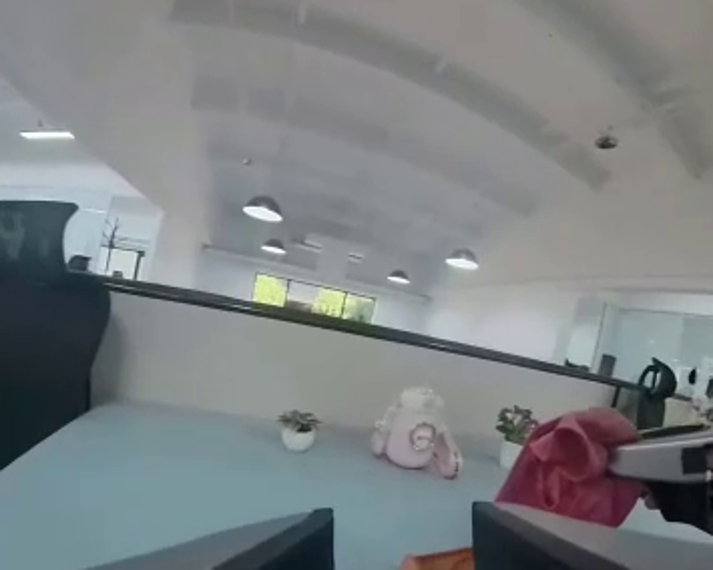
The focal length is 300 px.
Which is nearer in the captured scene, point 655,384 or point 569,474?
point 569,474

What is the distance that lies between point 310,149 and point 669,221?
15.398ft

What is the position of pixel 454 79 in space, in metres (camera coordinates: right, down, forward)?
(0.931, -2.175, 2.860)

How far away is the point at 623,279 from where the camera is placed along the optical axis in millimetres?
2753

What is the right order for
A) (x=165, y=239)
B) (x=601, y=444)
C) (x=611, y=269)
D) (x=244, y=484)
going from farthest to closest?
(x=165, y=239) → (x=611, y=269) → (x=244, y=484) → (x=601, y=444)

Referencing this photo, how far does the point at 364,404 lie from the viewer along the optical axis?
0.709 m

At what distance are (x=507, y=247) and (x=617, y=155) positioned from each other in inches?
87.16

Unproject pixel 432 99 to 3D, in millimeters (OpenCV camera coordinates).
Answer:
(782, -2109, 3191)

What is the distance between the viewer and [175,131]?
12.633 feet

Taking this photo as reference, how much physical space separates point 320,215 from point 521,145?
12.334 ft

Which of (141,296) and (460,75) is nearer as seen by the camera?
(141,296)

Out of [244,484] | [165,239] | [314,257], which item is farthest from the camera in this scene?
[314,257]

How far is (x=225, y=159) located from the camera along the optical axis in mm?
4926

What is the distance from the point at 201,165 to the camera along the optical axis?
4.924 metres

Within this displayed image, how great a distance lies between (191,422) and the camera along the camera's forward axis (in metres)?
0.547

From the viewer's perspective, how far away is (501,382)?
0.806 meters

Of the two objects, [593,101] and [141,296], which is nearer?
[141,296]

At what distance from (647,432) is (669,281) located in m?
3.657

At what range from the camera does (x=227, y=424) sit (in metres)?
0.577

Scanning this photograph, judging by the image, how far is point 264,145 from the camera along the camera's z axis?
4.526 metres

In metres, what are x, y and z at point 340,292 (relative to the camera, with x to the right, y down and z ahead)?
(-0.311, 0.130, 5.888)

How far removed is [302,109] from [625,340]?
18.133 feet

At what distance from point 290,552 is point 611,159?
427.8 cm
